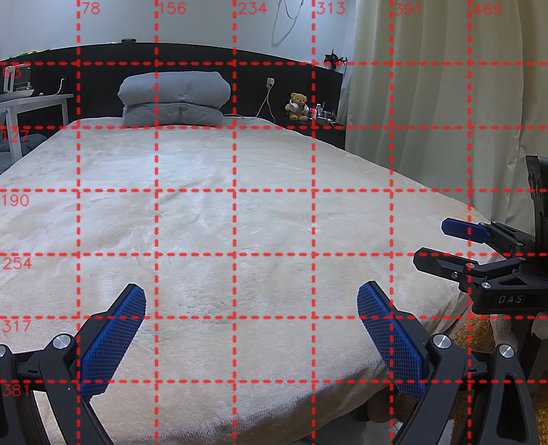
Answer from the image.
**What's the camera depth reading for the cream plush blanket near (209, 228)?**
About 16 in

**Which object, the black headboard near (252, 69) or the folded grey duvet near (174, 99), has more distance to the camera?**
The black headboard

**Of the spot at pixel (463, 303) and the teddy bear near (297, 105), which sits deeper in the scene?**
The teddy bear near (297, 105)

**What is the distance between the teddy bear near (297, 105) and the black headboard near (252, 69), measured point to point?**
About 20 in

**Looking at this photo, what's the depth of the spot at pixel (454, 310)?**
About 16 in

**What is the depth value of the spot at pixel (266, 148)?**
About 40 in

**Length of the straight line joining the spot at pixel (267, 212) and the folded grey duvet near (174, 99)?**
About 49 in

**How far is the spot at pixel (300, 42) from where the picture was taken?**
About 79 in

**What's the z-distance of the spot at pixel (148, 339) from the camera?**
About 9 in

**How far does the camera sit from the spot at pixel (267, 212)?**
About 19 in

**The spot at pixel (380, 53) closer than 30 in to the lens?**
No

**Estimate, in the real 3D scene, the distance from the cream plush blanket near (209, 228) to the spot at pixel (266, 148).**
About 27 in

